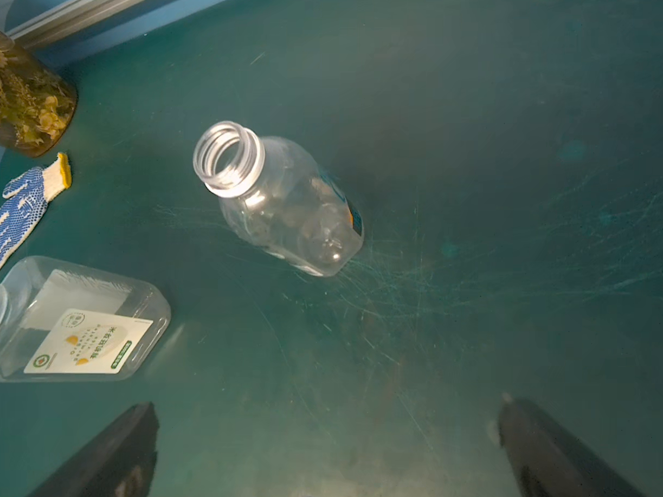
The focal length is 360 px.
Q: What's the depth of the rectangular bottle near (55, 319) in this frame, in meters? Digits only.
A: 0.297
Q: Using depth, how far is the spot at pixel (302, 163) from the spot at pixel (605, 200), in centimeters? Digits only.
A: 22.3
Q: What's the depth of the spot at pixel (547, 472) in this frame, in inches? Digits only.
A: 3.5
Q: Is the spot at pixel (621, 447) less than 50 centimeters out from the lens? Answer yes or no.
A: yes
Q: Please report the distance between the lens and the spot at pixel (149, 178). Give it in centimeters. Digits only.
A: 48.4
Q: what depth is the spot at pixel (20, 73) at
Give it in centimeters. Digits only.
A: 53.0
